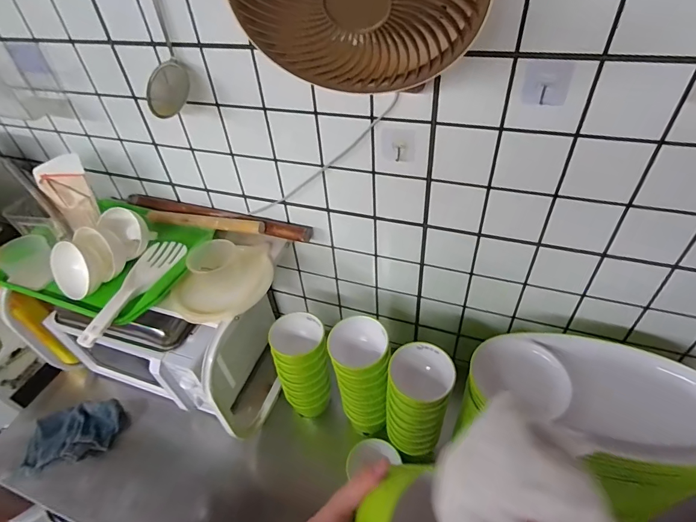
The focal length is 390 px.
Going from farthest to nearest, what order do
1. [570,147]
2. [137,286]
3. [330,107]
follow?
1. [137,286]
2. [330,107]
3. [570,147]

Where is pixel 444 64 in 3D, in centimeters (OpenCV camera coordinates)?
(9.5, -19.5, 38.6)

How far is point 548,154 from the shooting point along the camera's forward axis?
59.2 cm

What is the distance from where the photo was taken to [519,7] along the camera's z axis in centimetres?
48.6

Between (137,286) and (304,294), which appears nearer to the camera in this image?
(137,286)

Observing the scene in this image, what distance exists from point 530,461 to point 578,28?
1.630 ft

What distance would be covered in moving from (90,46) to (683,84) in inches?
38.72

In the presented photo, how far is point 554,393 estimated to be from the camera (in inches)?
24.34

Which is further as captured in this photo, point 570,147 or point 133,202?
point 133,202

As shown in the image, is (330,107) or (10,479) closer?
(330,107)

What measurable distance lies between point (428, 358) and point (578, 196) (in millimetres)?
363

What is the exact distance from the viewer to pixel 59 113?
92.5 centimetres

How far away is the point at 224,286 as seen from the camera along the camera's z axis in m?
0.770

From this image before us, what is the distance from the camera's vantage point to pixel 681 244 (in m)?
0.619

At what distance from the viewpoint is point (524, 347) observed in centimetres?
66.4

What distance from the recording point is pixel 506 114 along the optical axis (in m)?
0.568

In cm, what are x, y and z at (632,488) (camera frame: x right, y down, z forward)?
(46.8, 37.4, 64.1)

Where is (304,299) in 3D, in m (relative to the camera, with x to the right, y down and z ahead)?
(-0.118, 0.106, 1.067)

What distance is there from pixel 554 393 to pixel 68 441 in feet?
3.434

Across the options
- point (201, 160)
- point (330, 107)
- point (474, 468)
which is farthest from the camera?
point (201, 160)

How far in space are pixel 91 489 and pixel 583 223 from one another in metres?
1.161

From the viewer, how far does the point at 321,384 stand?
865mm

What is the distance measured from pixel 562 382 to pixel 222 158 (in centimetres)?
77.0
